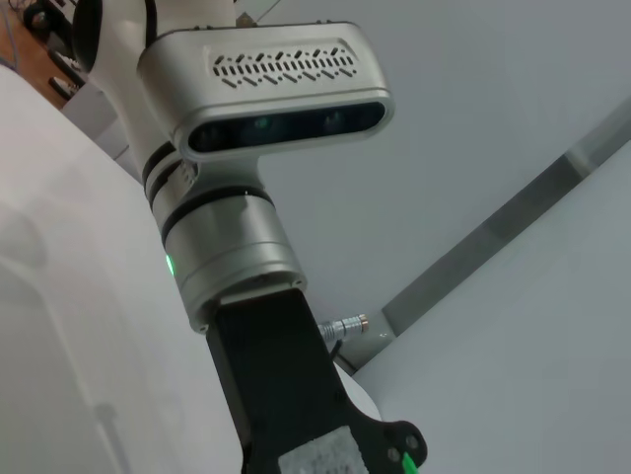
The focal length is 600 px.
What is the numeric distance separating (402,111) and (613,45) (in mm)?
308

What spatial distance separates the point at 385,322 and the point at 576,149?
392mm

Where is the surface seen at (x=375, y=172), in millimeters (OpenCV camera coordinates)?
(75, -94, 846)

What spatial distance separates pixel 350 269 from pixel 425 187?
16.8 centimetres

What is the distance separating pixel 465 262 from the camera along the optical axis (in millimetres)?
935

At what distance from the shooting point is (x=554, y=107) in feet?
2.820

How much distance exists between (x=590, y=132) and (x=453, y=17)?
292mm

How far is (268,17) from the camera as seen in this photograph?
2.410 ft

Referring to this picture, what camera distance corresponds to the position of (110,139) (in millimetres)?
697

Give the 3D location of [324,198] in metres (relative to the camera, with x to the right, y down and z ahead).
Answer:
(0.004, -0.056, 0.849)

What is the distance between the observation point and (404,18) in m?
0.753

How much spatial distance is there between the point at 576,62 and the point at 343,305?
1.593 ft

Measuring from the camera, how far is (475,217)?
92.3 centimetres

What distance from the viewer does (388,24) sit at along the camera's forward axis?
2.466ft

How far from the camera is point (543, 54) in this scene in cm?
81.6

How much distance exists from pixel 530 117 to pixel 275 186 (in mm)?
378

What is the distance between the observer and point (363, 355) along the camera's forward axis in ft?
3.171

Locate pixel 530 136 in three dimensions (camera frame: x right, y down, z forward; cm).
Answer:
(30.4, -14.8, 87.6)
